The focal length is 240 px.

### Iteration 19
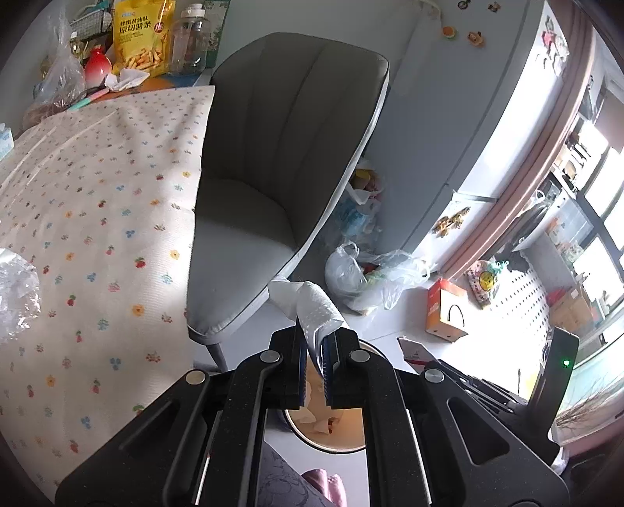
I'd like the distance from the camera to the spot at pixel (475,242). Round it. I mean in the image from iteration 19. 100 centimeters
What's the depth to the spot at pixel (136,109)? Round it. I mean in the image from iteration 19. 26 centimeters

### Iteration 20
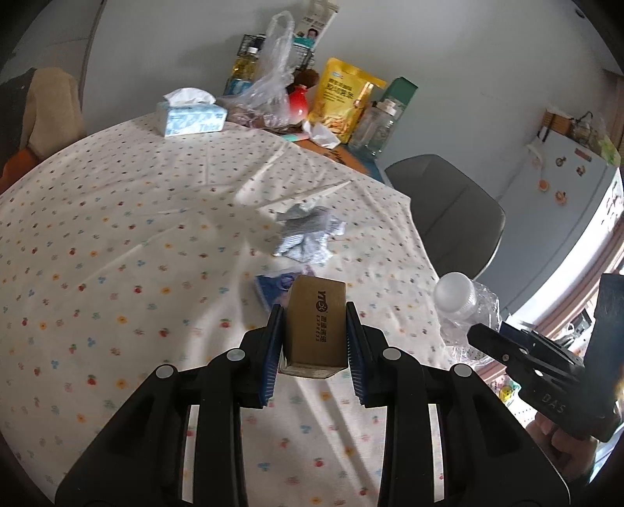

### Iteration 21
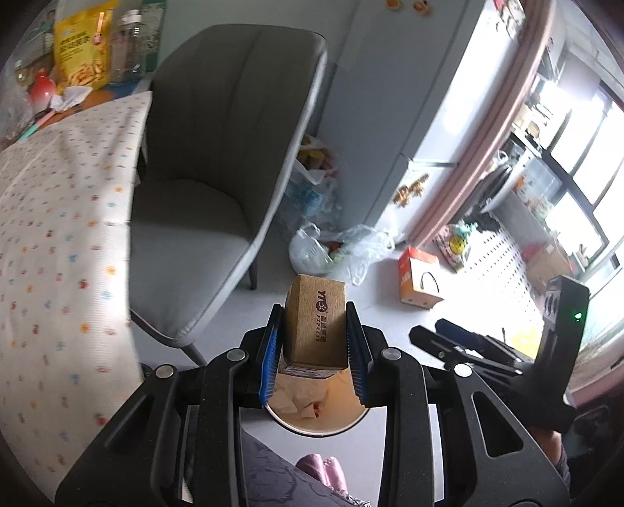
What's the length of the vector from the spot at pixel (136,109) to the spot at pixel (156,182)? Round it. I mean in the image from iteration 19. 25 centimeters
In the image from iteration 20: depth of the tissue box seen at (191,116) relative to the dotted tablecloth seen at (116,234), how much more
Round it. 19 centimeters
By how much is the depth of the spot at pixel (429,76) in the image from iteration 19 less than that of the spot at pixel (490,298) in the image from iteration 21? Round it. 63 centimeters
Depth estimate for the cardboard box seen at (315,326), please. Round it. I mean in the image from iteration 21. 10 centimeters
